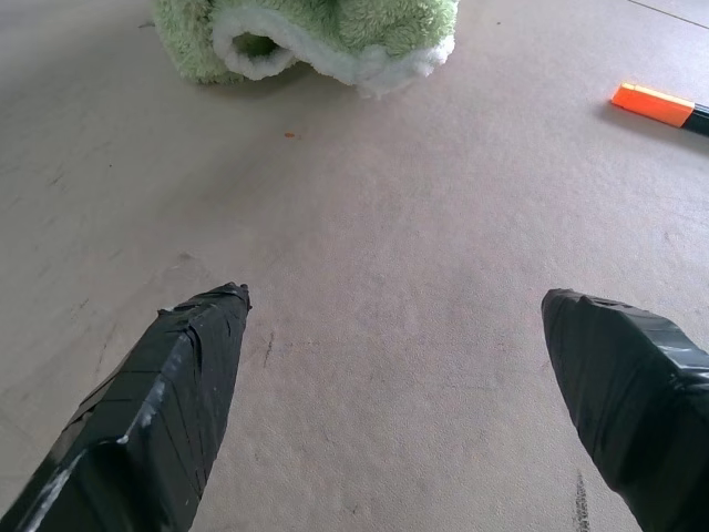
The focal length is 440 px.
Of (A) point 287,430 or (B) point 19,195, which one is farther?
(B) point 19,195

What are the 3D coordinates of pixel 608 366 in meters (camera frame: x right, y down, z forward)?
(0.045, 0.018, 0.075)

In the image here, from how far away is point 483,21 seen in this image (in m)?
0.22

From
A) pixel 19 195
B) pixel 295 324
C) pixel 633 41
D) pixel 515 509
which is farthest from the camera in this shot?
pixel 633 41

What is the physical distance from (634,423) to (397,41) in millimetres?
135

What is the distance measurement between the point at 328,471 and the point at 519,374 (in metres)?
0.06

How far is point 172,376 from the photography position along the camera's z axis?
0.06m

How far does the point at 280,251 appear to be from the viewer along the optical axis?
14.1 cm

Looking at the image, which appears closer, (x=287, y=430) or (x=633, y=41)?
(x=287, y=430)

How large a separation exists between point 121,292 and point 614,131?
7.87 inches

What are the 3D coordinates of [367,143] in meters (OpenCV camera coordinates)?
(0.007, -0.047, 0.166)

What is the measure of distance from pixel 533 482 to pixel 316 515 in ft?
0.17

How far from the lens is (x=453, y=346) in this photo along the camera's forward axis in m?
0.12

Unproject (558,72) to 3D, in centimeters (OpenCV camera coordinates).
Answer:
(9.9, -9.1, 20.2)

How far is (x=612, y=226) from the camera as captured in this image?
0.496 feet

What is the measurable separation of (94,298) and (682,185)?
0.701 feet

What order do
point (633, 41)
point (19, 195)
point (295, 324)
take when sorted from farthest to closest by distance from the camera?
point (633, 41) → point (19, 195) → point (295, 324)

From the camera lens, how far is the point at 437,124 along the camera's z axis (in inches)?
6.89

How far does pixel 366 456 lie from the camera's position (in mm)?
108

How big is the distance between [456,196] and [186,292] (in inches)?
3.81

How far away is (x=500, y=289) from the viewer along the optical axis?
0.443ft

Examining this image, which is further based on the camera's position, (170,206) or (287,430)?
(170,206)

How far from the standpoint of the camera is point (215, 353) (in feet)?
0.27
